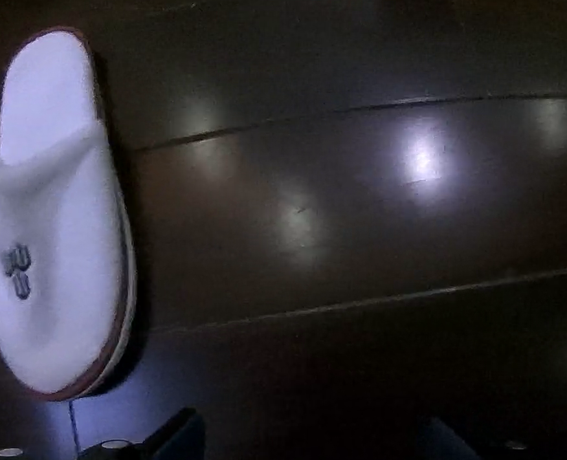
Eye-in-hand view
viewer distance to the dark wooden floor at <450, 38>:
30.9 centimetres
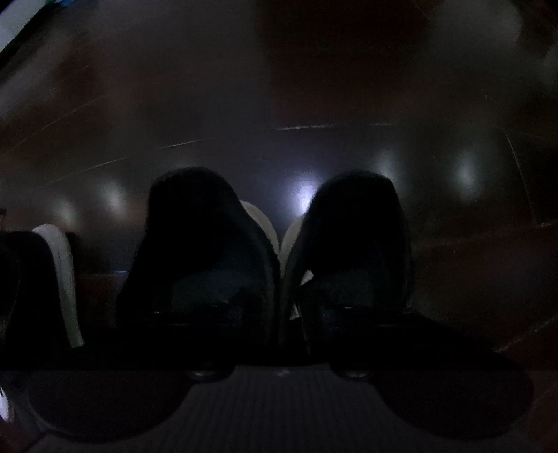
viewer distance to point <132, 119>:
22.8 centimetres
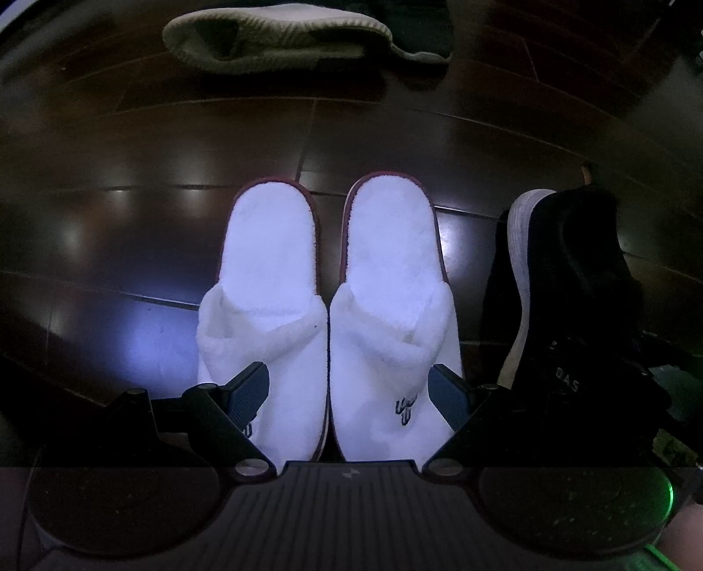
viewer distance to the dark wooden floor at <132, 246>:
27.9 centimetres
